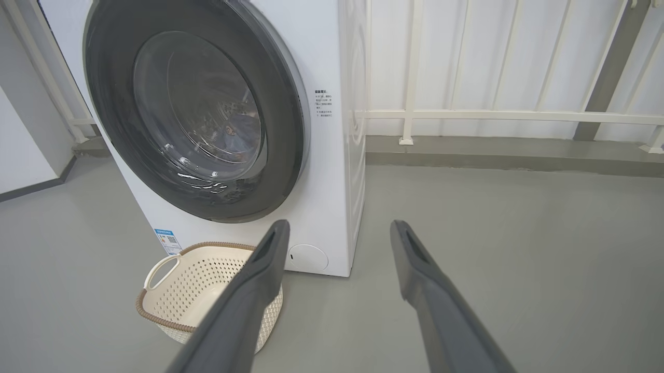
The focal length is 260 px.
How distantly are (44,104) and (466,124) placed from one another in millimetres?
2438

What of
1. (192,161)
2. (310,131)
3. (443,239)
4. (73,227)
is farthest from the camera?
(73,227)

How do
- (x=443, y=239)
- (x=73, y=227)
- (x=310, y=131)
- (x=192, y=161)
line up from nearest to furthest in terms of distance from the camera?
(x=310, y=131) < (x=192, y=161) < (x=443, y=239) < (x=73, y=227)

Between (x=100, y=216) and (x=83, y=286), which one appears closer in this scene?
(x=83, y=286)

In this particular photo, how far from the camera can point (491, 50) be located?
100.8cm

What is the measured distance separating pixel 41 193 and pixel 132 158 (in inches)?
53.47

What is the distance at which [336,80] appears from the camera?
402 millimetres

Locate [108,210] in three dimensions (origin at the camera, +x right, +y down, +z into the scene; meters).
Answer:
(-0.949, 0.110, 1.079)

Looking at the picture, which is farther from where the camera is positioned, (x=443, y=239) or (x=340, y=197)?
(x=443, y=239)

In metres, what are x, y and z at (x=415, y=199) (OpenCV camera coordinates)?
(0.321, 0.056, 0.947)

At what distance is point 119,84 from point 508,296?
3.092 ft

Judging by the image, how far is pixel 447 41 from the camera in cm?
102.4

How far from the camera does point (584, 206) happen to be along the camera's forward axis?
0.817m

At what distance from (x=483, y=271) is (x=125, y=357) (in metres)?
0.850

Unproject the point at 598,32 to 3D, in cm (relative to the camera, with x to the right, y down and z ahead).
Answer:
(103.7, -58.3, 90.3)

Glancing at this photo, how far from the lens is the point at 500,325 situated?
519 millimetres

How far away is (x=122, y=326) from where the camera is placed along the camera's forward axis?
59.0cm

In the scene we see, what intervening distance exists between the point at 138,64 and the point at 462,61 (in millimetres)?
1121

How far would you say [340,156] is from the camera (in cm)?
46.8

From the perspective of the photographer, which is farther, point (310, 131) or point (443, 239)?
point (443, 239)

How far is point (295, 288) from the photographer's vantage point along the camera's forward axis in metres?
0.646

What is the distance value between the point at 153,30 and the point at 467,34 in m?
1.079

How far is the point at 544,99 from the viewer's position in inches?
40.24
